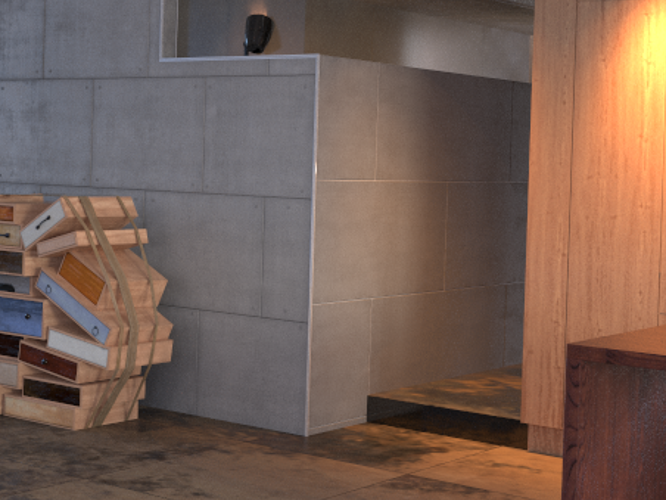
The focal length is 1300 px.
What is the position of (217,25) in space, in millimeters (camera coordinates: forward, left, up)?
(7925, 695, 1355)

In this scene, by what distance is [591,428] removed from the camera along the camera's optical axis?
442 centimetres

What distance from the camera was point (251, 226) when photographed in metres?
7.66

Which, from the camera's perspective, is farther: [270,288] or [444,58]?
[444,58]

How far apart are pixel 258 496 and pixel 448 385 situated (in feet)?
7.77

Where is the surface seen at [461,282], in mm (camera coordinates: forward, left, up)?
(8549, -849, -212)

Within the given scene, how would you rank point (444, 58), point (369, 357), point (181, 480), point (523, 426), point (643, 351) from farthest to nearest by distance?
1. point (444, 58)
2. point (369, 357)
3. point (523, 426)
4. point (181, 480)
5. point (643, 351)

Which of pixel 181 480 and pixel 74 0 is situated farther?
pixel 74 0

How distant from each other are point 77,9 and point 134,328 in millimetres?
2346

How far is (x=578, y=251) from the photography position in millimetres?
6827

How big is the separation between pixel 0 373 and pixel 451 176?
9.81ft

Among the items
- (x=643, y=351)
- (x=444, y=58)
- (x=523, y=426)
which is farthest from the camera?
(x=444, y=58)

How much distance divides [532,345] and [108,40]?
3.40m

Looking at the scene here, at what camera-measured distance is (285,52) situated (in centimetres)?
759

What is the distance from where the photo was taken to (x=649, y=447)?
4.78m

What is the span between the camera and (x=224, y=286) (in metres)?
7.81

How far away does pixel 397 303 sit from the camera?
8.01 m

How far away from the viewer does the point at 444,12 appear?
8537 mm

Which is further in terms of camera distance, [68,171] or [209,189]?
[68,171]

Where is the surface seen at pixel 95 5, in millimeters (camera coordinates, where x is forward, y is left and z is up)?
(8465, 1517, 1570)

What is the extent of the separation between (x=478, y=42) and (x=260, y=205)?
223 centimetres

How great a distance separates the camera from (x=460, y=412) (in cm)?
742

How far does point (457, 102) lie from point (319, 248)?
1.61 meters
